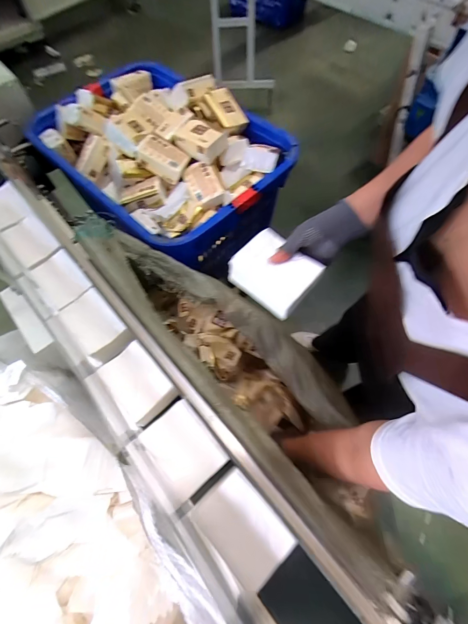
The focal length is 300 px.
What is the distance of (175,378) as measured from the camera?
1.445 feet

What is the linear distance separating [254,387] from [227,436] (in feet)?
0.783

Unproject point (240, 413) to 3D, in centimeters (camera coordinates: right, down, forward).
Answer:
(1.1, 16.2, 47.1)

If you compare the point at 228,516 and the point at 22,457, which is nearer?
the point at 228,516

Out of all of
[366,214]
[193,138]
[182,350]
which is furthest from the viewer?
[193,138]

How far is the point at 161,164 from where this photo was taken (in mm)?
782

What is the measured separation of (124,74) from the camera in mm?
930

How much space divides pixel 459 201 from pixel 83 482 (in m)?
0.868

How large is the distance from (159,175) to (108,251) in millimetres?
334

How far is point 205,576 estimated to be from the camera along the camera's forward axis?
0.373 metres

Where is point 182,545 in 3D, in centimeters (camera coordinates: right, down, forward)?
(-6.8, 31.1, 39.5)

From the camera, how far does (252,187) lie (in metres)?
0.755

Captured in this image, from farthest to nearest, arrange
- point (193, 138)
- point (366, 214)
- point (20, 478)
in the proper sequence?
point (193, 138), point (20, 478), point (366, 214)

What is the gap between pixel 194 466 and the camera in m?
0.443

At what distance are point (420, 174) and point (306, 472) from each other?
0.484 meters

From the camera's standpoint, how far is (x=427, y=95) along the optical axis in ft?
3.353

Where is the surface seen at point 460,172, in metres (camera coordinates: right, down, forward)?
(0.178, -0.110, 0.233)

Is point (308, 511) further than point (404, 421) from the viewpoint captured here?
Yes

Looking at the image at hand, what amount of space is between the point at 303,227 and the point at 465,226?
0.246 meters

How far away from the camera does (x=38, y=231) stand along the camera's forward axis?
0.628 m

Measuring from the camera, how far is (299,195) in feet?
6.924

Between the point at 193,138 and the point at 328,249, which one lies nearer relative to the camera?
the point at 328,249

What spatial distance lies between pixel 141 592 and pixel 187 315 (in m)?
0.646
